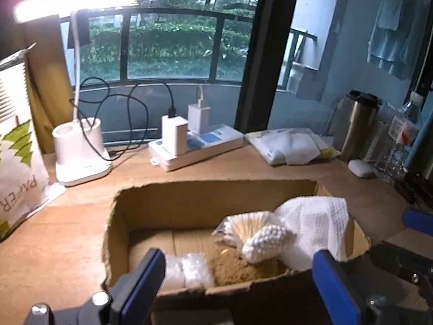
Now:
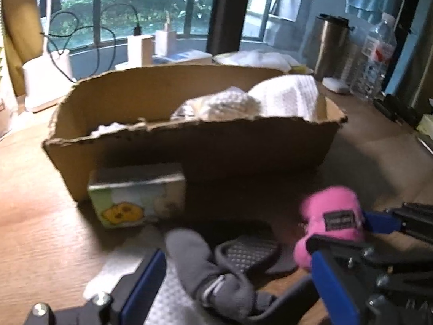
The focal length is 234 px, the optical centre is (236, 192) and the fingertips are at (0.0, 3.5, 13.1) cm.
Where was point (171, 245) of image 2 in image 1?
out of view
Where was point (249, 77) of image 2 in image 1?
[284, 191]
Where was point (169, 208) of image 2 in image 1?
out of view
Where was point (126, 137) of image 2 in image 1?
[187, 296]
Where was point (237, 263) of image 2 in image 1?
out of view
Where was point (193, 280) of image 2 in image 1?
out of view
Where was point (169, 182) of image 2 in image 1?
out of view
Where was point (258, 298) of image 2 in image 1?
out of view
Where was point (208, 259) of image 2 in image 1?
out of view
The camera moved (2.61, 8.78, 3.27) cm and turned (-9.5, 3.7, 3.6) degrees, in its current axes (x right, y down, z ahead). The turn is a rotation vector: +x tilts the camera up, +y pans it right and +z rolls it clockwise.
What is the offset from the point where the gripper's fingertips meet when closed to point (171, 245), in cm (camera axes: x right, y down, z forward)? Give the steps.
Match in image 1: out of view, so can't triangulate
Depth: about 13.7 cm
Right of the camera: about -4.0 cm
Down from the camera: about 3.2 cm
From the fingertips = (right, down, depth) - fingertips = (-4.0, 3.2, 13.7) - (0.0, 3.5, 13.1) = (-4.0, -0.3, 0.6) cm
Would closing now pinch that exact spot? maybe
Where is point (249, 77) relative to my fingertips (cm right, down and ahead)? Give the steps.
Match in image 1: (284, 191)
Lens distortion: too large to triangulate
Depth: about 26.9 cm
Right of the camera: about 1.6 cm
Down from the camera: about -14.5 cm
From the fingertips = (right, down, depth) - fingertips = (1.6, -14.5, 26.9) - (0.0, 3.5, 13.1) = (1.6, -18.0, 13.8) cm
Would closing now pinch that exact spot? no
